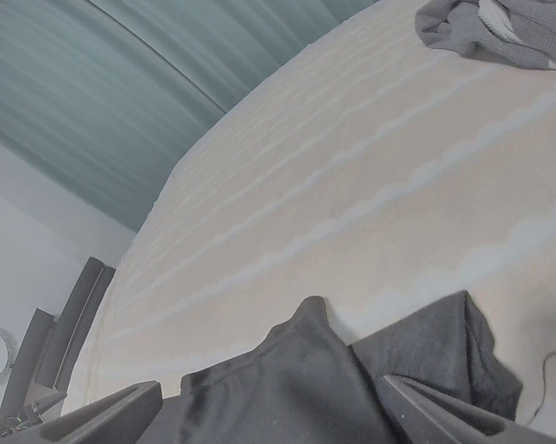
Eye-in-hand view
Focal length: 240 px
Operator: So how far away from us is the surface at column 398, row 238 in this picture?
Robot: It's 5.4 inches away.
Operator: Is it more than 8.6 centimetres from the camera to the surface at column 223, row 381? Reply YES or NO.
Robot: YES
